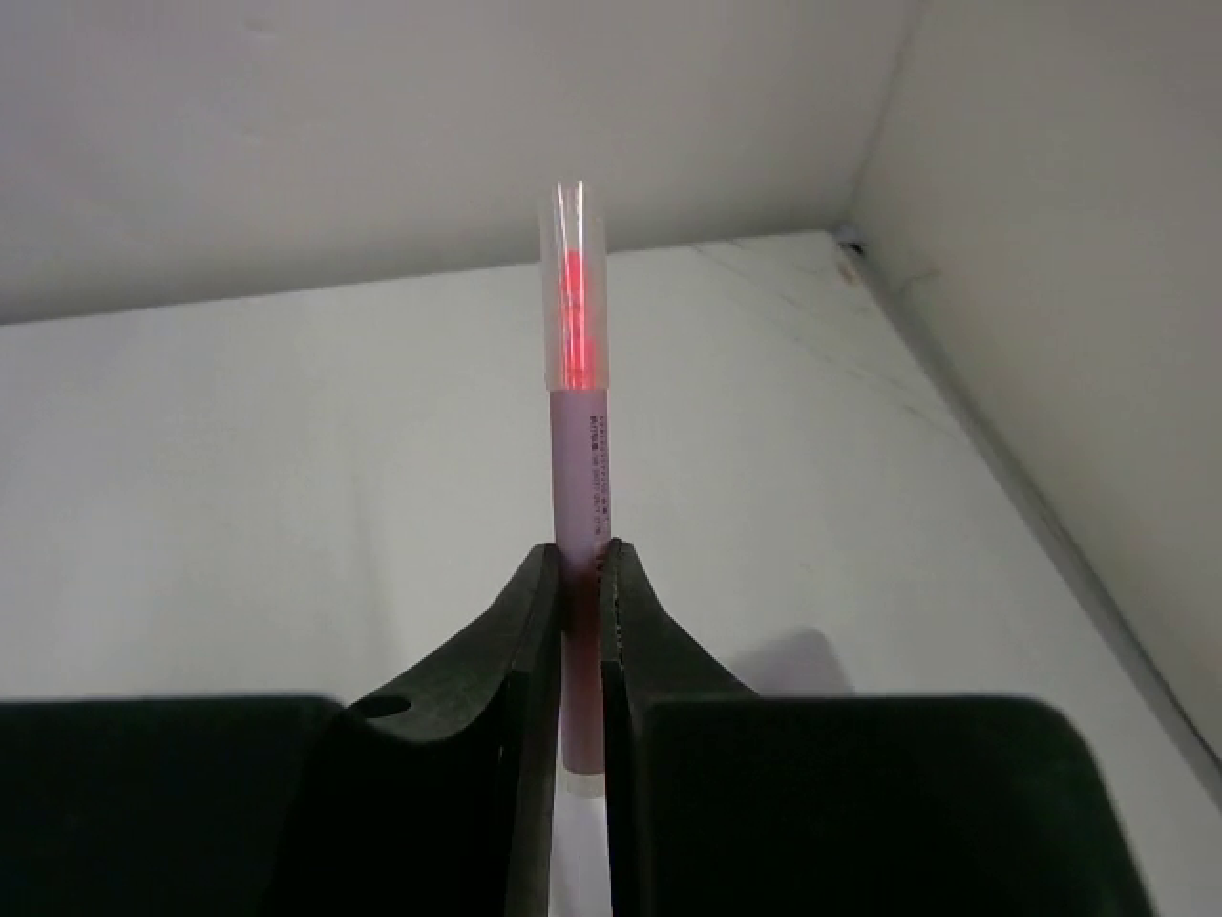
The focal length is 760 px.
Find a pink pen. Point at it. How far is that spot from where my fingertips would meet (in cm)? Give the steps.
Where the fingertips would meet: pixel (588, 561), depth ≈ 14.9 cm
Pink pen: pixel (569, 228), depth ≈ 13.8 cm
Forward = object depth - fingertip depth = 13.8 - 14.9 = -1.1 cm
Right of the fingertips ≈ -0.3 cm
Down from the fingertips ≈ -6.2 cm
Total distance = √(forward² + right² + down²) = √((-1.1)² + (-0.3)² + (-6.2)²) = 6.3 cm
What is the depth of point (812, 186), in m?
0.657
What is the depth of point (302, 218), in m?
0.540
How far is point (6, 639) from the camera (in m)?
0.388
